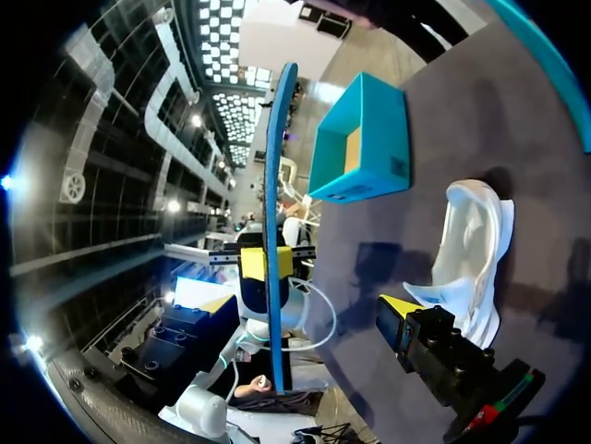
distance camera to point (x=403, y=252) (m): 0.39
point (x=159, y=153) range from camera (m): 4.68
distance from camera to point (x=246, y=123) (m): 6.88
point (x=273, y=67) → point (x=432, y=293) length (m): 6.92
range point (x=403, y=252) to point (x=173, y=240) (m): 8.12
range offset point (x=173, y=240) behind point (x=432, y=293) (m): 6.17
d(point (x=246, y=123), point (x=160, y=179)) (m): 4.05
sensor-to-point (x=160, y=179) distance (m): 5.12
